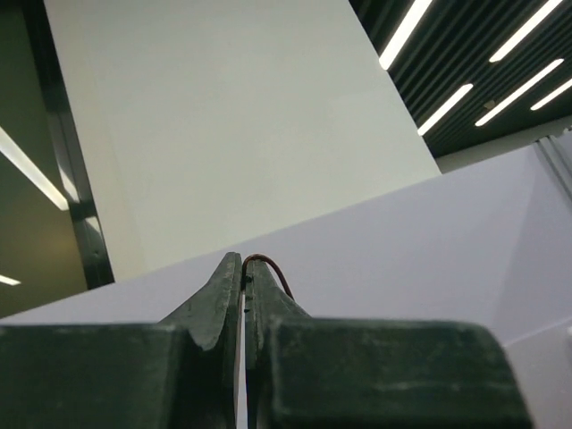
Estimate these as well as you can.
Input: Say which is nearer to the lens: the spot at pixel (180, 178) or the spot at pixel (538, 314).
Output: spot at pixel (538, 314)
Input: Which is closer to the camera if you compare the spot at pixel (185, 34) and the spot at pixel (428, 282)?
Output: spot at pixel (428, 282)
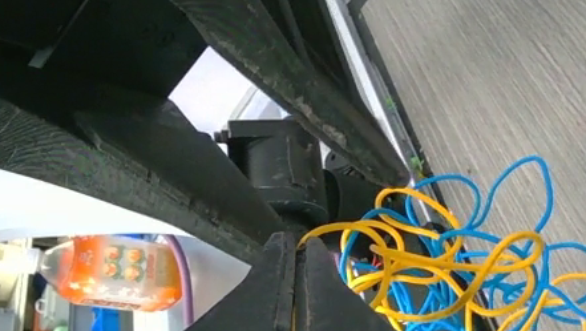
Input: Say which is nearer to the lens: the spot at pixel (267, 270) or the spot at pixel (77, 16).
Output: spot at pixel (267, 270)
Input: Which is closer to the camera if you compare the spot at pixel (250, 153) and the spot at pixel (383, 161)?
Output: spot at pixel (383, 161)
